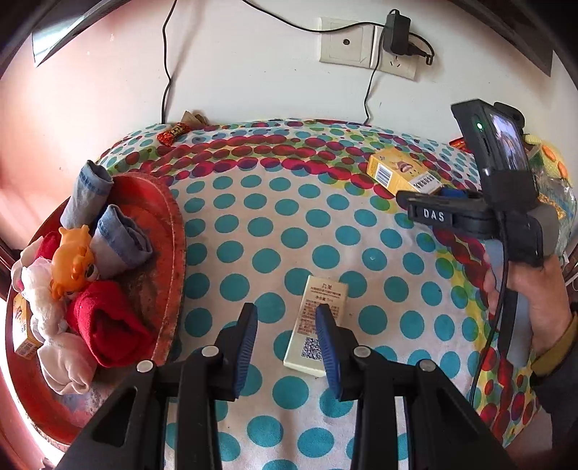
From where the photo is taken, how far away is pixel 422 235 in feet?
0.671

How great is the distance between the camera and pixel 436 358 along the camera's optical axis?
134 millimetres

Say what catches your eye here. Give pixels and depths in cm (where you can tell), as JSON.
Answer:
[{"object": "beige box", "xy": [306, 325]}, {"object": "polka-dot tabletop", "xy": [282, 224], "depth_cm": 21.3}]

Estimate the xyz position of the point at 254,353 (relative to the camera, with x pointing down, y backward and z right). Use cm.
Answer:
(7.3, -14.5, -2.2)

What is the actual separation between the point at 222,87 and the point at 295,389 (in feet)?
1.397

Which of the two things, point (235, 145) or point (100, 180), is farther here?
point (235, 145)

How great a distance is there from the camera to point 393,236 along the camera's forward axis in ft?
0.669

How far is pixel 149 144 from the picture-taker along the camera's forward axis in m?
0.288

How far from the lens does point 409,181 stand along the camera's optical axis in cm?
20.8

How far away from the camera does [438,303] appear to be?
0.162 meters

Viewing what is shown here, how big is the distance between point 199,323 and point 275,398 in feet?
0.263

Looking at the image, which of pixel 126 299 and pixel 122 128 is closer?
pixel 126 299

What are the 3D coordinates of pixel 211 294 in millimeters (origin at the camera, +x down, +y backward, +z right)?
(36, -171, -60)

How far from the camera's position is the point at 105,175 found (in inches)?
8.05

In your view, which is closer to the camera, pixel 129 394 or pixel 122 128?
pixel 129 394

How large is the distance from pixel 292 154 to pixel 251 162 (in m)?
0.057

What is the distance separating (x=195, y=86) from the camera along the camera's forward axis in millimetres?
288

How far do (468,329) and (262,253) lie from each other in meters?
0.209
